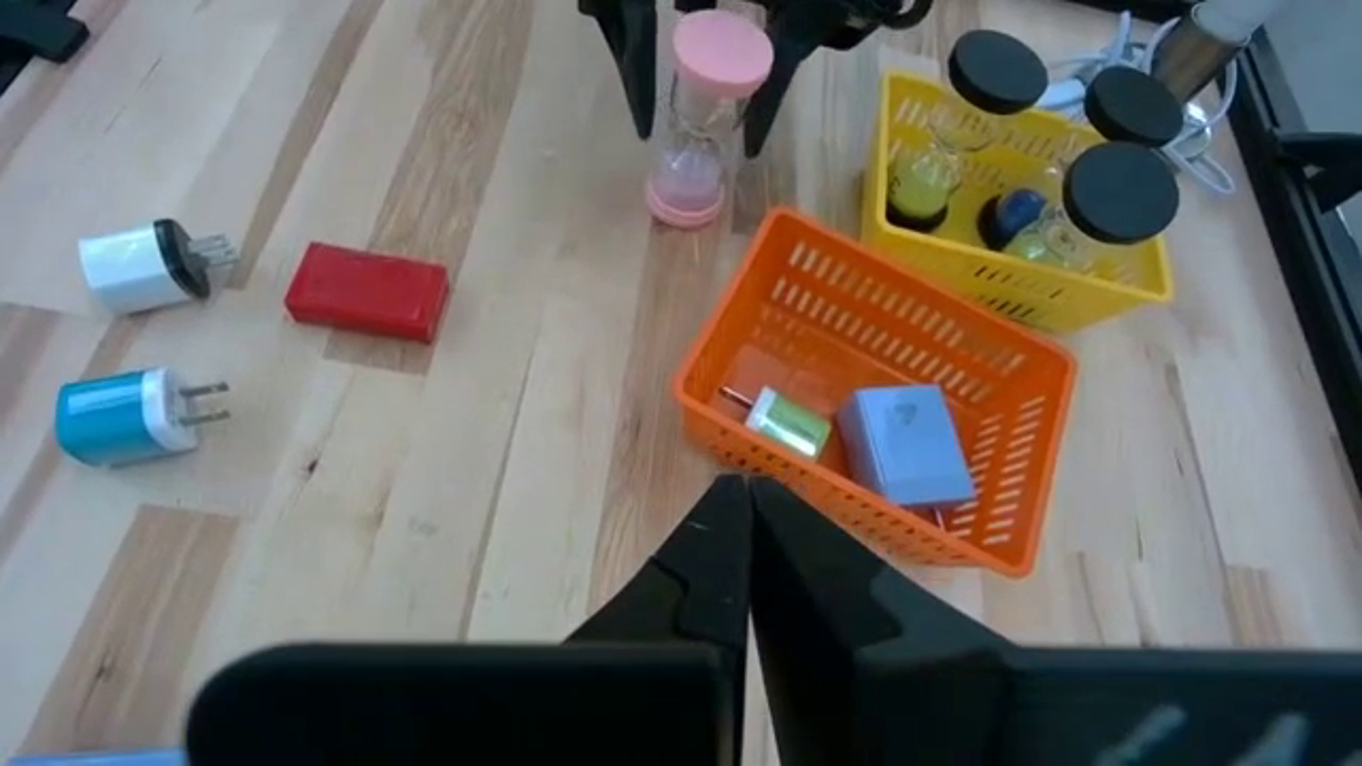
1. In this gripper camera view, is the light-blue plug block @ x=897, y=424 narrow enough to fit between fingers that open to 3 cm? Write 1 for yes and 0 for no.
0
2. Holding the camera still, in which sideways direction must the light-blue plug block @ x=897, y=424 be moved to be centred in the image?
Left.
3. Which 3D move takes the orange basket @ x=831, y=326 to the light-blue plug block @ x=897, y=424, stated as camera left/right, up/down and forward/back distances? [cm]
Right 2.0 cm, then down 4.7 cm, then back 4.3 cm.
